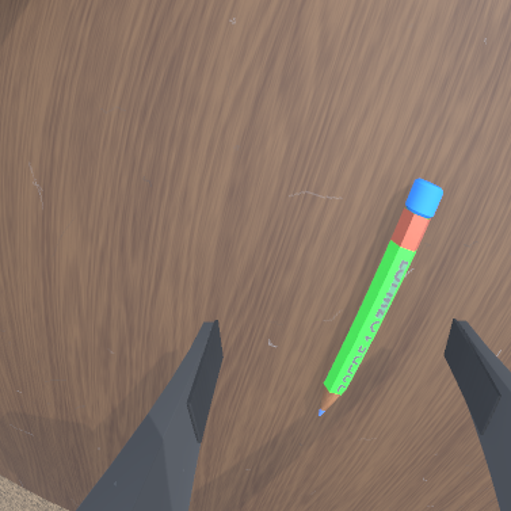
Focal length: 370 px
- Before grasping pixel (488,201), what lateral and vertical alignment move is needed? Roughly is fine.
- That's 5cm to the right and 4cm up.
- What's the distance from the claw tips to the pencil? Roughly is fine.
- It measures 2cm.
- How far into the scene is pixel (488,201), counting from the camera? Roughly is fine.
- About 11cm from the camera.
